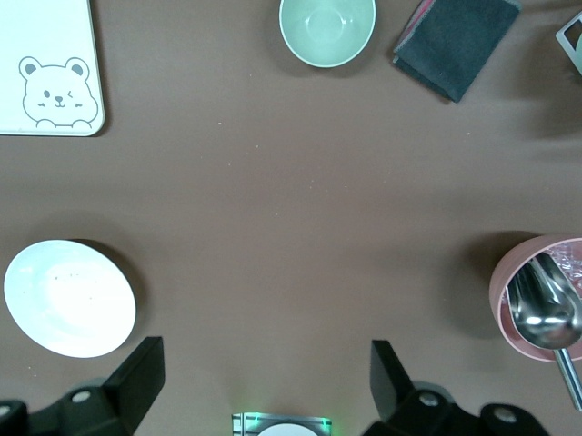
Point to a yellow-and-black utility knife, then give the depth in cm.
not in view
distance from the plate at (x=70, y=298) to pixel (x=28, y=391)?
25.5 cm
Estimate how far from the lens pixel (x=356, y=410) is.
68.1 cm
